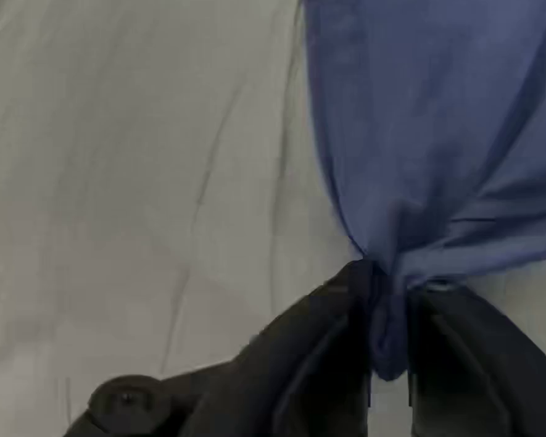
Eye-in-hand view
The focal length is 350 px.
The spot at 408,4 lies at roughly 12.7 cm from the camera.
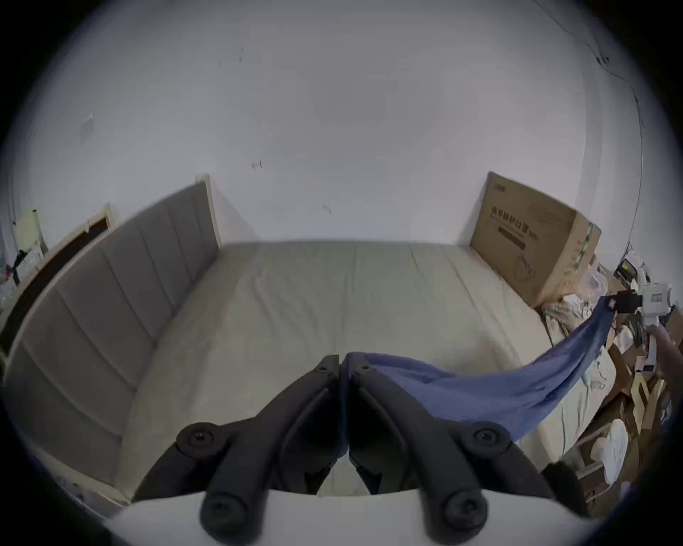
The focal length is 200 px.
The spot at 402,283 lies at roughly 75.4 cm from the camera.
